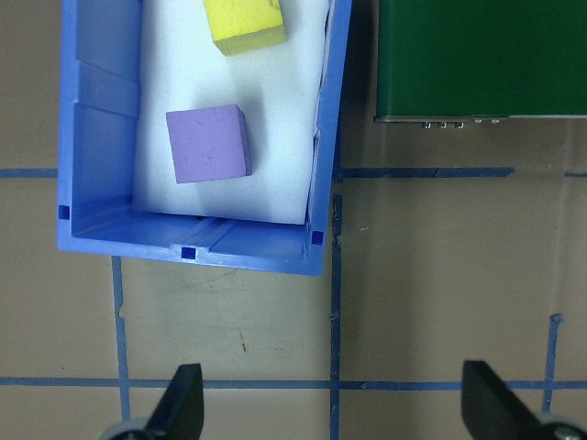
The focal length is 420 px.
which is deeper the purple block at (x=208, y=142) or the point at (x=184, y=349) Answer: The point at (x=184, y=349)
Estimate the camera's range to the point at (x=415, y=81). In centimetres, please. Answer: 36.1 cm
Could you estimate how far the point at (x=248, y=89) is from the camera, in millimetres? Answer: 399 mm
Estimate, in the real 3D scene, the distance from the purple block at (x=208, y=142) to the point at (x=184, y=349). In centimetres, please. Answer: 25.2 cm
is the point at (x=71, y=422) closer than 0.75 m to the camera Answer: Yes
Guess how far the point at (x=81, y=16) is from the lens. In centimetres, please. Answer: 30.2 cm
